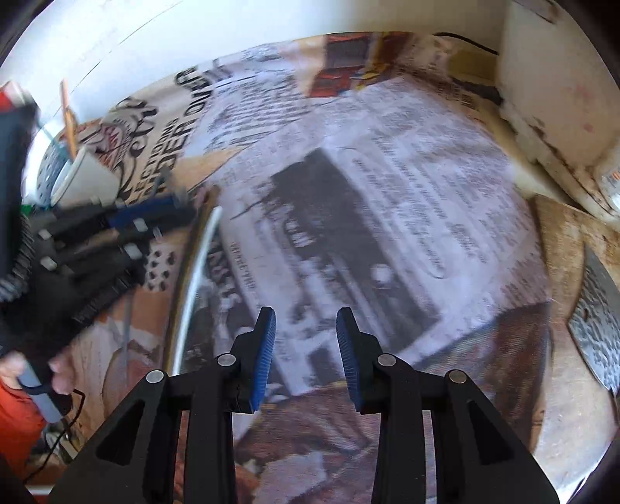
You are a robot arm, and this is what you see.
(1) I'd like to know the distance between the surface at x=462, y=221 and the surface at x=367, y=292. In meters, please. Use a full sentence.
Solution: The surface at x=462, y=221 and the surface at x=367, y=292 are 0.093 meters apart.
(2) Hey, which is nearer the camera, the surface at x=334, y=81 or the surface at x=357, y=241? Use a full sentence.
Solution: Of the surface at x=357, y=241 and the surface at x=334, y=81, the one nearer the lens is the surface at x=357, y=241.
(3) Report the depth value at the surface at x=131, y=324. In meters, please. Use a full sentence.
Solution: The camera is separated from the surface at x=131, y=324 by 0.188 meters.
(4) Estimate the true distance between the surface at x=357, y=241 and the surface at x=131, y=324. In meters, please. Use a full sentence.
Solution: A straight line from the surface at x=357, y=241 to the surface at x=131, y=324 would be 0.226 meters long.
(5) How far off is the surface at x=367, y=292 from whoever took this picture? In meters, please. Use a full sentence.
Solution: Seen from the camera, the surface at x=367, y=292 lies at a depth of 0.153 meters.
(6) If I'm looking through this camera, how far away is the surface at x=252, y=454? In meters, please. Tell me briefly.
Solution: The surface at x=252, y=454 sits 0.130 meters from the camera.
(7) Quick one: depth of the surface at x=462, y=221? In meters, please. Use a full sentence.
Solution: The surface at x=462, y=221 lies at roughly 0.151 meters from the camera.
